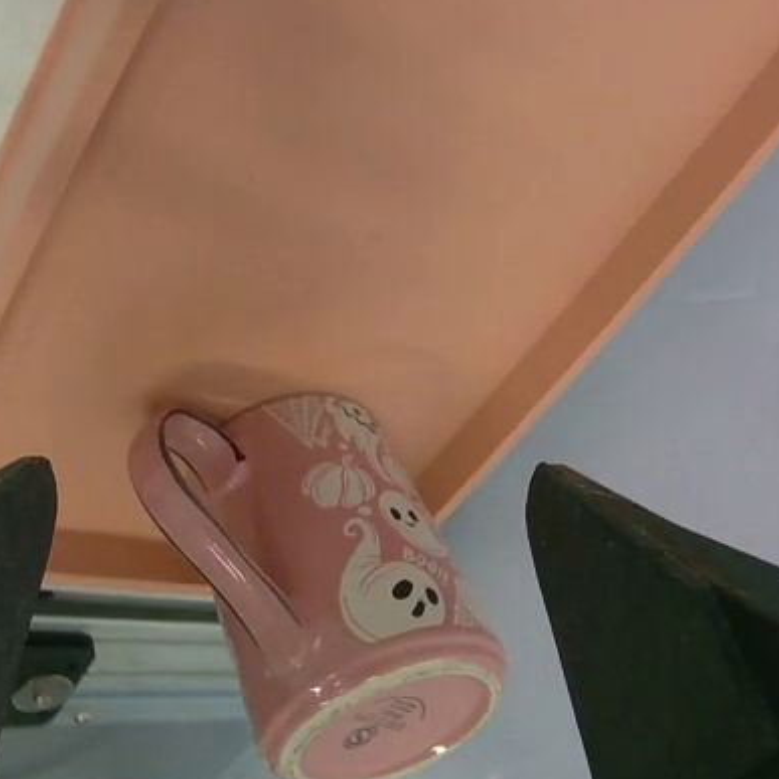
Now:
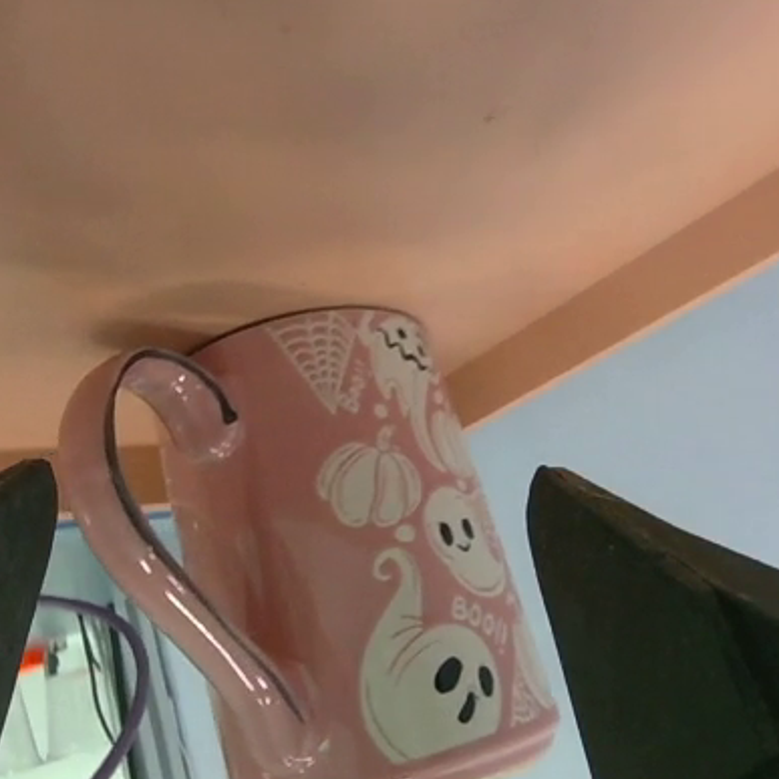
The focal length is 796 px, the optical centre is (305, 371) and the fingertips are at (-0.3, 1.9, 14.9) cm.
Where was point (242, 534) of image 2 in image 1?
[252, 532]
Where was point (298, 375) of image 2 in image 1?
[285, 428]
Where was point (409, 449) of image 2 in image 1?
[365, 467]
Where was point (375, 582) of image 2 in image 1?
[345, 537]
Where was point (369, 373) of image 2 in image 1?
[333, 426]
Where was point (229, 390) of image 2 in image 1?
[238, 442]
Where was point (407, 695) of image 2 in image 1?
[373, 600]
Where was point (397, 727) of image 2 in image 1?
[367, 620]
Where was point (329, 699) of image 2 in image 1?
[318, 610]
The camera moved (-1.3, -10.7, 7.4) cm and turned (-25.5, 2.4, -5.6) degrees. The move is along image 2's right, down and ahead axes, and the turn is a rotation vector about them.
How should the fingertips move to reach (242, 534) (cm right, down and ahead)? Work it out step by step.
Match in image 1: (252, 532)
Lens distortion: small
Without the rotation = (252, 532) rotated by (25.5, -2.4, 5.6) degrees = (219, 164)
Shift in y = 164 - 534 = -370 px
Pixels from centre = 164 - 371 = -207 px
Depth = (focal length * move down - pixels from centre * move ahead) / shift = (796 * (-10.7) - (-207) * 7.4) / (-370) = (-8517.2 - (-1531.8)) / (-370) = -6985.4 / (-370) = 18.9 cm
Right of the camera = (x - centre x) * depth / focal length = (242 - 305) * 18.9 / 796 = -1.5 cm
Down from the camera = (y - centre y) * depth / focal length = (534 - 371) * 18.9 / 796 = 3.9 cm
Offset = (right, down, depth) - fingertips = (-1.5, 3.9, 18.9) - (-0.3, 1.9, 14.9) = (-1.2, 2.0, 4.0) cm
Between the fingers? no
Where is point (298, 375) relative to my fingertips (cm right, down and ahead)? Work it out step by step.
Match in image 1: (285, 428)
Lens distortion: small
Without the rotation = (285, 428) rotated by (25.5, -2.4, 5.6) degrees = (261, 55)
Shift in y = 55 - 375 = -320 px
Pixels from centre = 55 - 371 = -316 px
Depth = (focal length * move down - pixels from centre * move ahead) / shift = (796 * (-10.7) - (-316) * 7.4) / (-320) = (-8517.2 - (-2338.4)) / (-320) = -6178.8 / (-320) = 19.3 cm
Right of the camera = (x - centre x) * depth / focal length = (298 - 305) * 19.3 / 796 = -0.2 cm
Down from the camera = (y - centre y) * depth / focal length = (375 - 371) * 19.3 / 796 = 0.1 cm
Offset = (right, down, depth) - fingertips = (-0.2, 0.1, 19.3) - (-0.3, 1.9, 14.9) = (0.1, -1.8, 4.4) cm
Between the fingers? no
